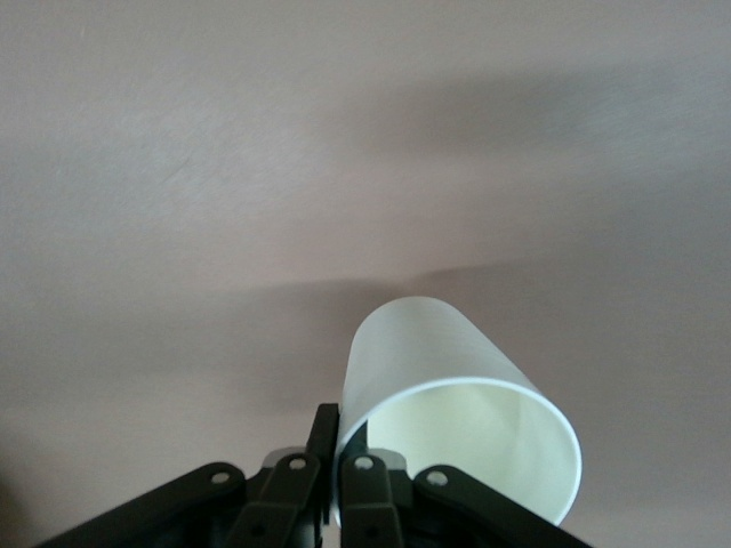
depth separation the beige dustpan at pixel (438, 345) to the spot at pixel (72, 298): not in the image
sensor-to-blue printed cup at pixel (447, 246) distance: no blue printed cup in this image
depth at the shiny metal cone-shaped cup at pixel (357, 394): no shiny metal cone-shaped cup in this image
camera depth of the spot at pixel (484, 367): 12.3 cm
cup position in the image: (446, 355)
